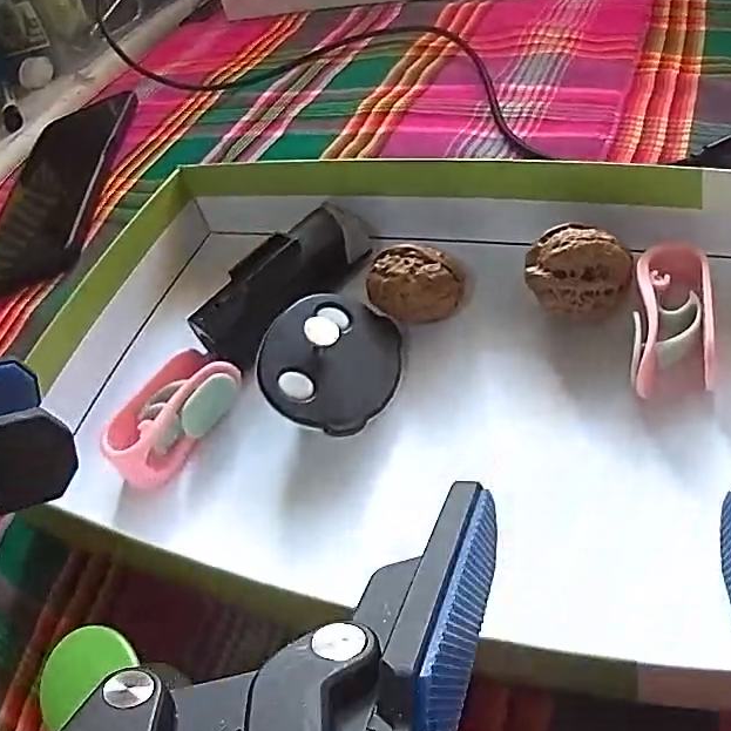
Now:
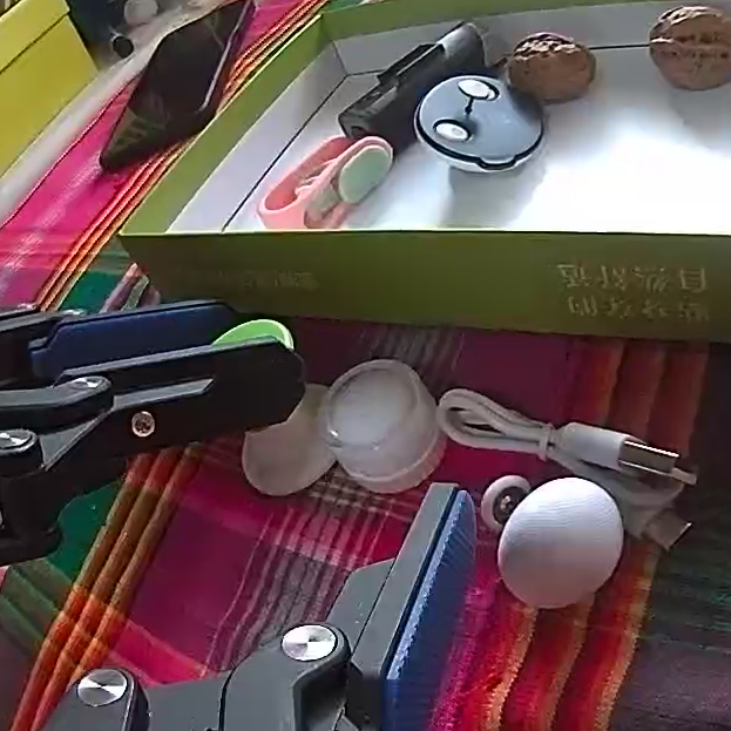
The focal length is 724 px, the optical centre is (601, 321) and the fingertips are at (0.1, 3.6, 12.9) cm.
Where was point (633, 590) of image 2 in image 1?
out of view
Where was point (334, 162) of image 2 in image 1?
[182, 387]
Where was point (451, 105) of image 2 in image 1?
[297, 346]
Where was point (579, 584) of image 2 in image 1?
out of view
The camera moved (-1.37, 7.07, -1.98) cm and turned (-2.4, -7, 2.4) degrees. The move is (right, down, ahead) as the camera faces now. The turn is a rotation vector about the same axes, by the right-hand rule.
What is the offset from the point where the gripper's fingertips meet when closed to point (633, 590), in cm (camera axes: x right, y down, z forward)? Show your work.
In image 1: out of view, so can't triangulate
Estimated depth ≈ 13.5 cm
Right of the camera ≈ 0.6 cm
Down from the camera ≈ 5.3 cm
Offset = (right, down, depth) - fingertips = (0.6, 5.3, 13.5) - (0.1, 3.6, 12.9) = (0.5, 1.7, 0.6) cm
Is that point where the fingertips would close? maybe
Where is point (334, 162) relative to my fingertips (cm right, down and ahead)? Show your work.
In image 1: (182, 387)
Lens distortion: too large to triangulate
Estimated depth ≈ 22.2 cm
Right of the camera ≈ -8.7 cm
Down from the camera ≈ -5.2 cm
Offset = (right, down, depth) - fingertips = (-8.7, -5.2, 22.2) - (0.1, 3.6, 12.9) = (-8.8, -8.8, 9.3) cm
Is that point where the fingertips would close? no
